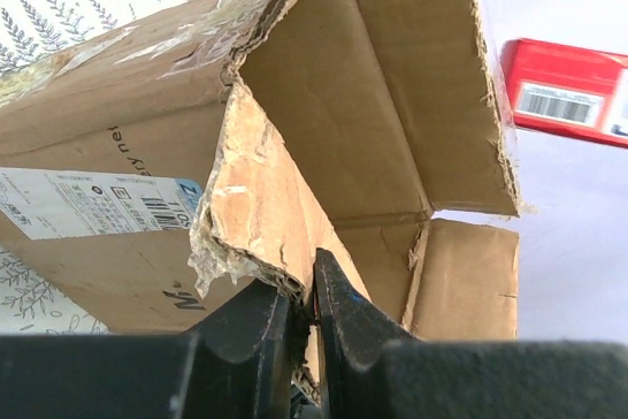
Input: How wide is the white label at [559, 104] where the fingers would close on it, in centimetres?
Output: 1.8 cm
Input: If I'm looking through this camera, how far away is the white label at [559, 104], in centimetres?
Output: 25.3 cm
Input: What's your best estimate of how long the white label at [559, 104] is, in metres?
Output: 0.043 m
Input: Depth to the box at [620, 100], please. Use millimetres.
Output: 244 mm
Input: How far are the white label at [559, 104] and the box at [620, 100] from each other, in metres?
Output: 0.030 m
